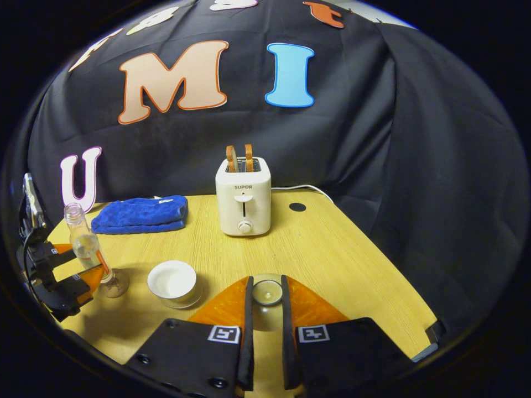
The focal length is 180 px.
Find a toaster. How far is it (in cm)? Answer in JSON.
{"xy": [243, 187], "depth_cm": 36.4}
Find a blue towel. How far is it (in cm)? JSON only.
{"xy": [135, 216], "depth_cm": 43.4}
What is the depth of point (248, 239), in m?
0.431
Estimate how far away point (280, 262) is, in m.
0.353
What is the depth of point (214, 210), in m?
0.560
